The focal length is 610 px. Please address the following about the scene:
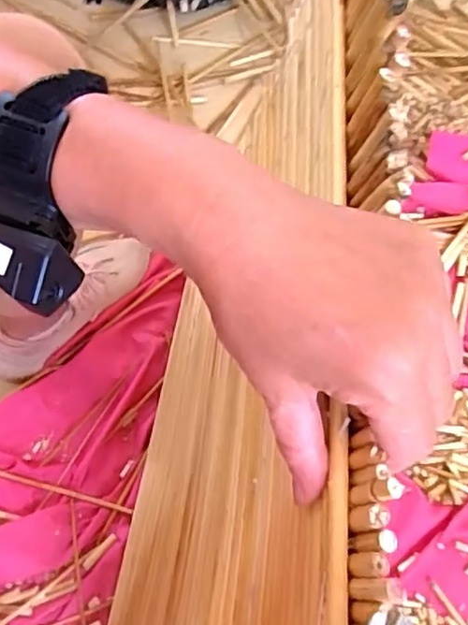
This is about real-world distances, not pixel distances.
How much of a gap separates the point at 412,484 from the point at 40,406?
1.439 ft

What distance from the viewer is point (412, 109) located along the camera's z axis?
0.931 metres

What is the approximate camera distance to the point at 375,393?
8.65 inches

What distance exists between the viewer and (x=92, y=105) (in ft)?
0.811

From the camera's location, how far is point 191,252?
0.229m

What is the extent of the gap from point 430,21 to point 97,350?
2.362ft

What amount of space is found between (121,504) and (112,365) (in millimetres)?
163

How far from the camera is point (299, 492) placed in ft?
0.851

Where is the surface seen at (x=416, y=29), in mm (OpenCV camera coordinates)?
(258, -421, 996)

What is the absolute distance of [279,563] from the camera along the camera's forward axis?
28.7 cm

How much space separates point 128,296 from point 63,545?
302mm

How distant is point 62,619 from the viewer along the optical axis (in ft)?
2.049

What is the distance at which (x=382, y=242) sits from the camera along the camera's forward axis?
23.6cm

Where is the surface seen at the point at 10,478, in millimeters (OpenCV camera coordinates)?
(-260, 193, 661)

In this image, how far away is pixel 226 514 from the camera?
380mm

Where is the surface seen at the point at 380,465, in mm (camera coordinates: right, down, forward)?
(53, 60, 246)

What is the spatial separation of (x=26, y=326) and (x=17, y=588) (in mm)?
286
